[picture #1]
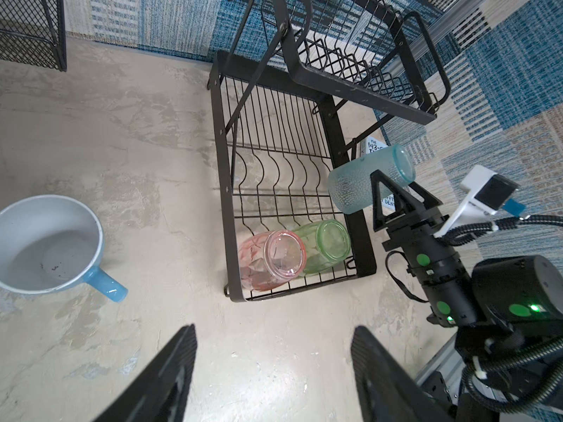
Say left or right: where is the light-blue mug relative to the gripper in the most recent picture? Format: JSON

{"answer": "left"}

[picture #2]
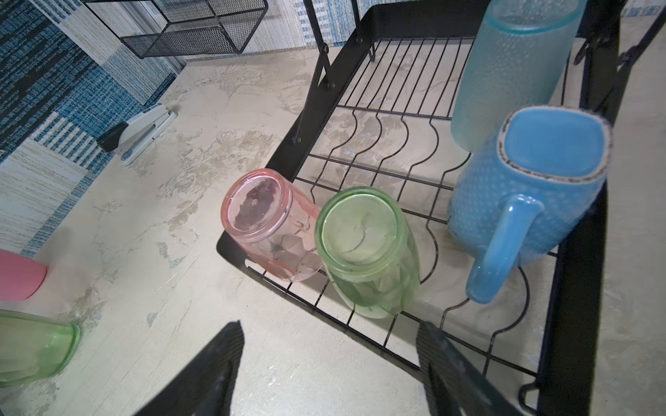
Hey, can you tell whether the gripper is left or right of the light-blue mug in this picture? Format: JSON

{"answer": "left"}

